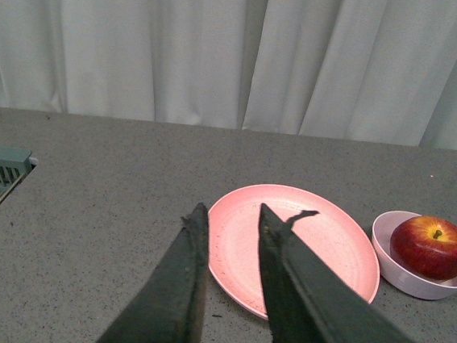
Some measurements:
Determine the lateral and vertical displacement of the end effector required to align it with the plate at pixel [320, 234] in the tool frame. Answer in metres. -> Right by 0.169 metres and down by 0.270 metres.
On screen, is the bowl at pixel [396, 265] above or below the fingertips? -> Below.
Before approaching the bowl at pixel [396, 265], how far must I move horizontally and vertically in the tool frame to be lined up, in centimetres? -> Right by 22.8 centimetres and down by 24.0 centimetres.
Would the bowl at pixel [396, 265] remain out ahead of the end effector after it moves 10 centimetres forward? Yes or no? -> Yes.
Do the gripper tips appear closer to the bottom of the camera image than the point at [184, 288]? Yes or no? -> No.
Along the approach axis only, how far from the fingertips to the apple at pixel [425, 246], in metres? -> 0.195 metres.
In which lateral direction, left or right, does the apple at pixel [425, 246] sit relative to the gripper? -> Right.
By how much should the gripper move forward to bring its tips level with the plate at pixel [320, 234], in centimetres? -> 26.9 centimetres.
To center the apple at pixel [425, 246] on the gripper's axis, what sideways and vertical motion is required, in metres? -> Right by 0.261 metres and down by 0.219 metres.
